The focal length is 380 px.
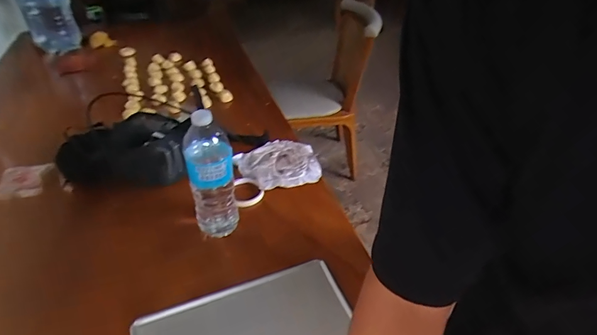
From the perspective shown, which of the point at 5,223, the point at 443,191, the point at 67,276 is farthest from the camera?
the point at 5,223

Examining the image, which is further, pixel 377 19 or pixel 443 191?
pixel 377 19

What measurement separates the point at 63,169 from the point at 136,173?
15.1 cm

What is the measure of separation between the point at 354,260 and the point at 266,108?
961mm

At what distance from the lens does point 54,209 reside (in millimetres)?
798

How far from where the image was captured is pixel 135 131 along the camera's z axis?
3.063 feet

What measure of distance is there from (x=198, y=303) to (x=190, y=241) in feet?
0.576

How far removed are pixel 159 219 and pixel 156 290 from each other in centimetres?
20.8

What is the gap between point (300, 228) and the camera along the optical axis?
2.490ft

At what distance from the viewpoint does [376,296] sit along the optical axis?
0.329 metres

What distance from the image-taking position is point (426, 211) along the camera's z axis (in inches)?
11.79

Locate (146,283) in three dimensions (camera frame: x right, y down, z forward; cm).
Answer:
(-25.2, 19.4, 62.9)

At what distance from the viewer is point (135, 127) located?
93.8 centimetres

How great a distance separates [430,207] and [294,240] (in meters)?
0.461

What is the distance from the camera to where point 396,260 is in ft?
1.012

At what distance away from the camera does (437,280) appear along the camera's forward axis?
0.308 m

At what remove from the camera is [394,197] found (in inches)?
11.76

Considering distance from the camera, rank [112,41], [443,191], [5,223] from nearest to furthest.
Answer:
[443,191] → [5,223] → [112,41]

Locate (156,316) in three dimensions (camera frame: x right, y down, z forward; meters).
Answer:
(-0.223, 0.235, 0.596)

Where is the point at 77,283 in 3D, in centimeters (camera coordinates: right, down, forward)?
(-35.4, 18.6, 60.7)

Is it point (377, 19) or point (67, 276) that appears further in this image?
point (377, 19)

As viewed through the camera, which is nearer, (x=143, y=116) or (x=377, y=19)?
(x=143, y=116)

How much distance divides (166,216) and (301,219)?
0.957 feet
